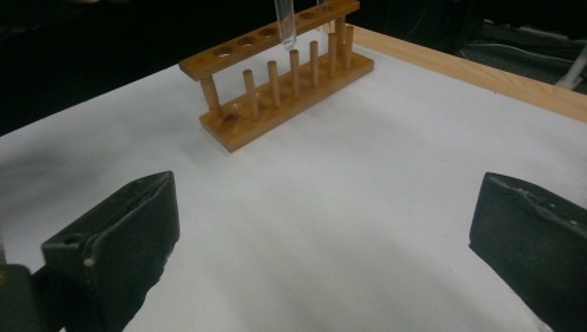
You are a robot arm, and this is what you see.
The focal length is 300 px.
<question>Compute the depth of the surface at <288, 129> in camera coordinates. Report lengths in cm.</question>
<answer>Somewhere near 35.0 centimetres.</answer>
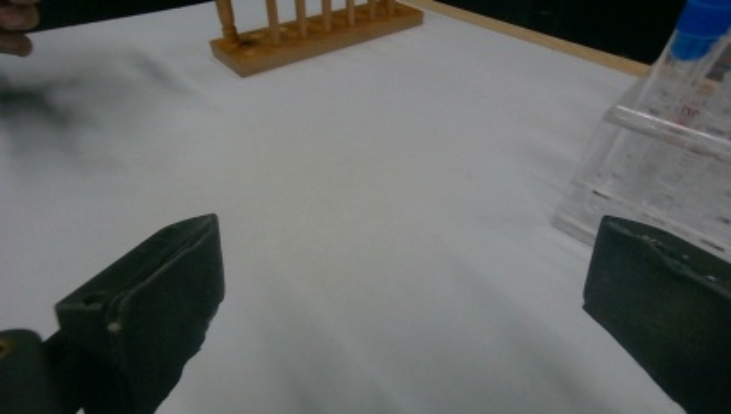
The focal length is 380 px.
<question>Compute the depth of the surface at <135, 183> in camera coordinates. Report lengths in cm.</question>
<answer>Somewhere near 23.8 centimetres.</answer>
